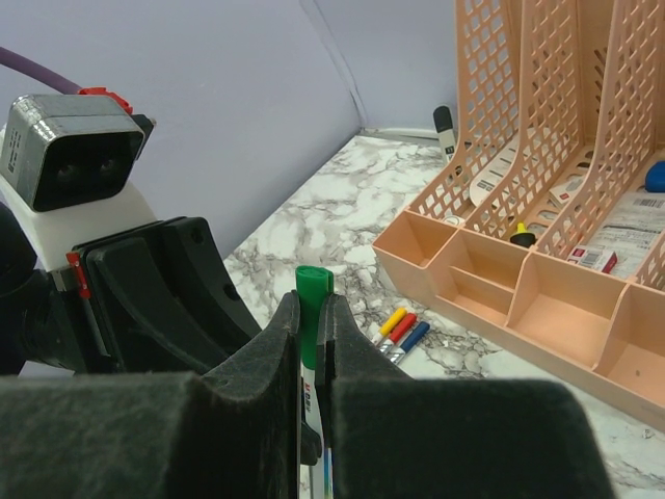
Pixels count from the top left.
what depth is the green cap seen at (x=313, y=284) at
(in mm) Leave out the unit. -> 140
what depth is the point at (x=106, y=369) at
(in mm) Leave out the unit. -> 182
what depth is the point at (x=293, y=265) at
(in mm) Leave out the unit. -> 659
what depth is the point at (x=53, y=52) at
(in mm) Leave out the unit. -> 551
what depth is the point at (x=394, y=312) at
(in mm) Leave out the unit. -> 505
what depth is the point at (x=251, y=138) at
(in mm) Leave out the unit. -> 758
